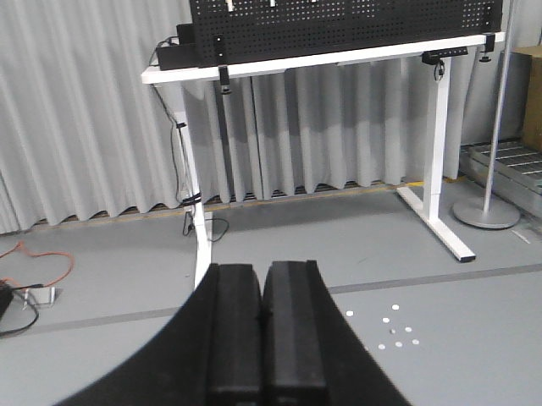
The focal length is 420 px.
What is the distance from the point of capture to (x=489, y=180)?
73.12 inches

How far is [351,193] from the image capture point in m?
2.261

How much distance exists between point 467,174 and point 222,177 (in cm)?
132.5

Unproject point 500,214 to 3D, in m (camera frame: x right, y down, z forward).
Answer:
(1.072, 0.138, 1.884)

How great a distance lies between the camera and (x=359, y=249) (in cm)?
177.7

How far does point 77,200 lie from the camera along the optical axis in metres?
2.172

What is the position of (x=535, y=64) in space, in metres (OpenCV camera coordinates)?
(1.289, -0.561, 1.973)

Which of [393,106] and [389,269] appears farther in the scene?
[393,106]

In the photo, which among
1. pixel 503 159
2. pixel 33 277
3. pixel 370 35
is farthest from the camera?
pixel 503 159

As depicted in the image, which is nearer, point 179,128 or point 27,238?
point 179,128

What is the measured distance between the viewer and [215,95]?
79.60 inches

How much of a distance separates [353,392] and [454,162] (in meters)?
2.391

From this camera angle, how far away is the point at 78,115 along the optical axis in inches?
79.74

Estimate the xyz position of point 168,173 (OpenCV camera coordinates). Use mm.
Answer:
(-484, -52, 2165)

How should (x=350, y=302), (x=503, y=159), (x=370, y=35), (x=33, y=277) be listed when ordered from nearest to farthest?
(x=370, y=35) < (x=350, y=302) < (x=33, y=277) < (x=503, y=159)

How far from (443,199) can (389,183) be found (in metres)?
0.285

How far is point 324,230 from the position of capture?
1.939 meters

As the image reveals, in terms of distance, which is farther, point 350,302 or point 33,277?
point 33,277

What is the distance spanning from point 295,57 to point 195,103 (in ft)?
2.829

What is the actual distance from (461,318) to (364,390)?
1.481 metres

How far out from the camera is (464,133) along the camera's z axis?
2.360m

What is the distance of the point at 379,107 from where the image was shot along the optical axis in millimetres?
2137

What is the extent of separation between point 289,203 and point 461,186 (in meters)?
0.914
